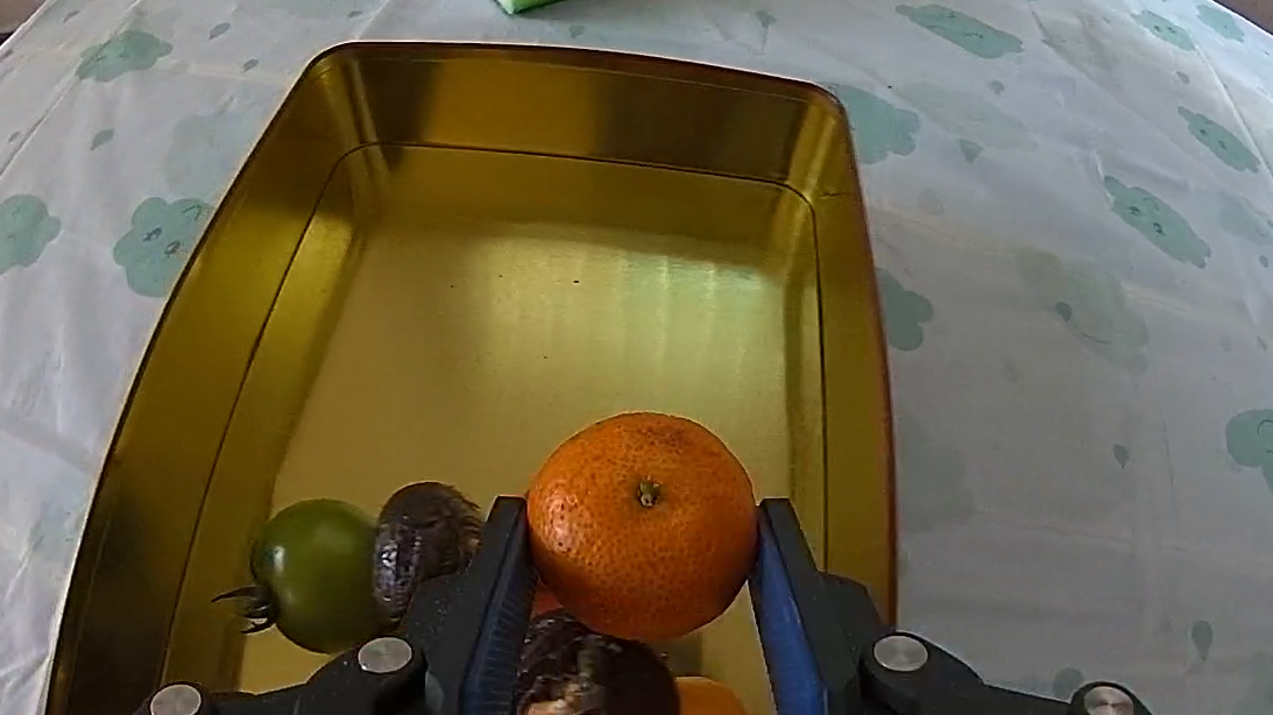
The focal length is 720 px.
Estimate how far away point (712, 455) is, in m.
0.111
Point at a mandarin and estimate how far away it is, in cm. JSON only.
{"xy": [639, 525], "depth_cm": 10.2}
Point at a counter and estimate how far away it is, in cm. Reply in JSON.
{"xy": [1116, 195], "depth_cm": 27.8}
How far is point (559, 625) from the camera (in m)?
0.121
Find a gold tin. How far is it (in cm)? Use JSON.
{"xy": [534, 127], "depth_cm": 23.9}
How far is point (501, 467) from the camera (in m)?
0.192
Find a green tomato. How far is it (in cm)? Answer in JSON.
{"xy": [318, 575], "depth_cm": 14.1}
